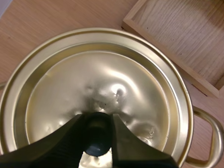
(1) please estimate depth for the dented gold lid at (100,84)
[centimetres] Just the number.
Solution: 14.1
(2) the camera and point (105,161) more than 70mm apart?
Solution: yes
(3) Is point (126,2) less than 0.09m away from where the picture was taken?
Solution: no
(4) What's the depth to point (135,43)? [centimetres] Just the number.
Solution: 13.1
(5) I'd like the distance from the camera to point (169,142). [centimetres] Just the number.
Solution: 14.1
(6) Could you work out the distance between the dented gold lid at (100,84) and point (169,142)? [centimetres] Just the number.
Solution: 8.9
